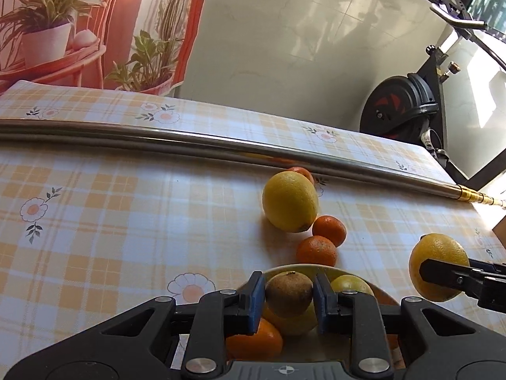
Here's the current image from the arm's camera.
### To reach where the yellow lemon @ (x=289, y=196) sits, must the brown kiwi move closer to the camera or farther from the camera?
Farther.

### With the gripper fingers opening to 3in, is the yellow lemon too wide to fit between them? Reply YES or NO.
NO.

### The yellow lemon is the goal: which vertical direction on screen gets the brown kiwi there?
Up.

